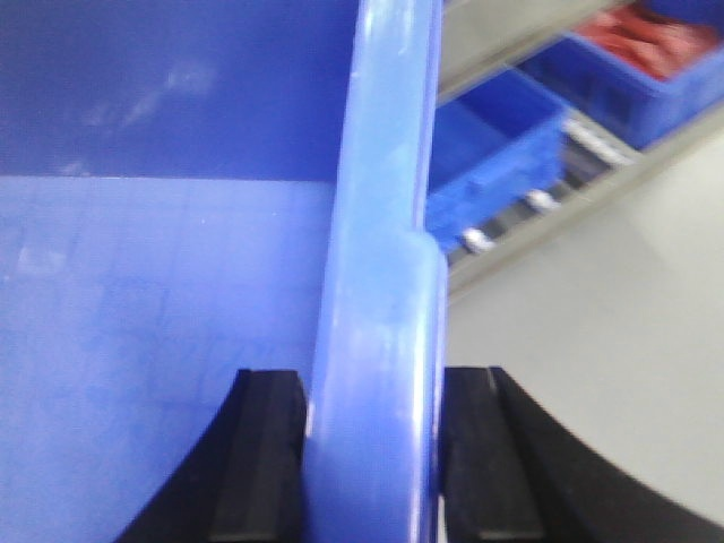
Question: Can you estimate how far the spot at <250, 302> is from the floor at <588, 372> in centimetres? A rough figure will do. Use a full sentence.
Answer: The floor at <588, 372> and the spot at <250, 302> sit about 107cm from each other.

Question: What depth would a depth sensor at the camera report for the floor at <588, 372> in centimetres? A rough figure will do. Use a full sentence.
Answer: Along the camera's viewing axis, the floor at <588, 372> is 119cm out.

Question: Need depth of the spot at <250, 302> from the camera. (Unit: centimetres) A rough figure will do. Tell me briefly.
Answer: The depth at the spot at <250, 302> is 29cm.

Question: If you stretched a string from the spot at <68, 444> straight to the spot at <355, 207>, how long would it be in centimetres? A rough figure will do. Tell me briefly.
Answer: Straight-line distance, the spot at <68, 444> to the spot at <355, 207>: 23cm.

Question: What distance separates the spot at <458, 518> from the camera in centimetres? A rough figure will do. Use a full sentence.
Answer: The range from the camera to the spot at <458, 518> is 8cm.

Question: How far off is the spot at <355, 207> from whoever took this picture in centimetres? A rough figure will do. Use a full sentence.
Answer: From the viewpoint of this photo, the spot at <355, 207> is 12cm away.

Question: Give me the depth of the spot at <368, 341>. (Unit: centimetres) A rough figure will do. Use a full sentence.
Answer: In this image, the depth of the spot at <368, 341> is roughly 11cm.

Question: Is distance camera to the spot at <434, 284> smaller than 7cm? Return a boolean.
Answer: false

